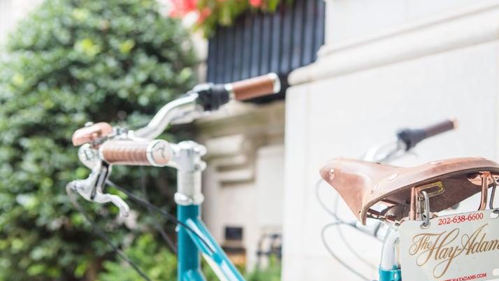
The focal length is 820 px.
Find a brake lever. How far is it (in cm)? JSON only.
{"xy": [97, 184], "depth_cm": 134.9}
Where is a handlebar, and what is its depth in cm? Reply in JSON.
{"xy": [144, 140], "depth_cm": 130.4}
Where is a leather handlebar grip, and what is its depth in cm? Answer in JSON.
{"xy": [136, 152], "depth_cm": 127.3}
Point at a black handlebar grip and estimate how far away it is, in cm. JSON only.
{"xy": [424, 133], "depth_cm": 146.1}
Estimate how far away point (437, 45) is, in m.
1.76
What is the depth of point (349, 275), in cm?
191.6
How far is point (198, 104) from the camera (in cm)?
138.1
